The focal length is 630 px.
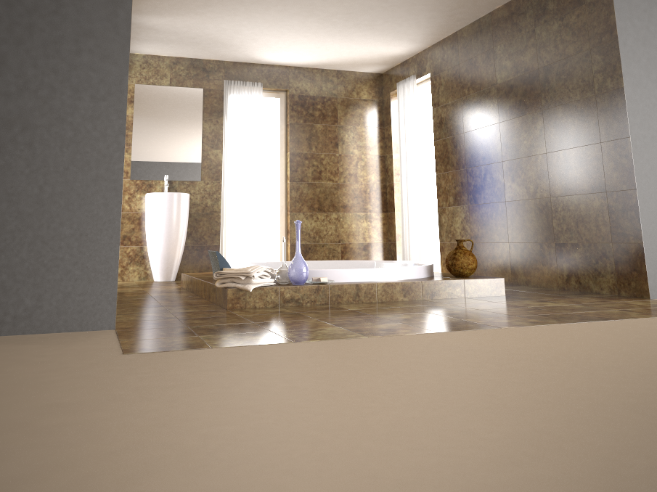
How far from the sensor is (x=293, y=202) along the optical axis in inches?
294

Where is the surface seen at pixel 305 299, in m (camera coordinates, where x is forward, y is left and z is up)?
(4.15, 0.14, -0.32)

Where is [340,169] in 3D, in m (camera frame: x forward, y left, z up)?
(7.68, -0.14, 0.93)

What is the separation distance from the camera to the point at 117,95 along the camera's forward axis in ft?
10.3

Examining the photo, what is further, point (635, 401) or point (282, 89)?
point (282, 89)

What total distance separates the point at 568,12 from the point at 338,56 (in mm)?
2950

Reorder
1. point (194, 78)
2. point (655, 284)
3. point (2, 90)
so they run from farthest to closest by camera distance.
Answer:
point (194, 78) > point (655, 284) > point (2, 90)

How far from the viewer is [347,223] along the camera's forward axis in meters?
7.71

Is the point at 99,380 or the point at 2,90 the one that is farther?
the point at 2,90

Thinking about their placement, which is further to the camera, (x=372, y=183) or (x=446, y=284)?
(x=372, y=183)

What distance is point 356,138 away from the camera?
7.75m

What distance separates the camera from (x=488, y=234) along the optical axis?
596 cm

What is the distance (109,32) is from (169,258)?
3.74m

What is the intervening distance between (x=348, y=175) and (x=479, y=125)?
2.15m

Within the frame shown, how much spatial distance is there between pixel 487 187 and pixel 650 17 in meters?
2.06

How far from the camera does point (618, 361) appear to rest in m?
2.27

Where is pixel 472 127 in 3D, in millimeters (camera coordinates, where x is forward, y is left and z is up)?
(6079, -1409, 1145)

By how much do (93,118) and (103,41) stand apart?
41 cm

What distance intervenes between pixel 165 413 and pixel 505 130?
15.2 feet

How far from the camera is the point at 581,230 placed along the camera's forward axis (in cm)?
485

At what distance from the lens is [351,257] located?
7736 mm

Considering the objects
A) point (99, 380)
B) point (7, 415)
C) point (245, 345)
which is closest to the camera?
point (7, 415)

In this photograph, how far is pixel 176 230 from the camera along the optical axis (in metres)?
6.59
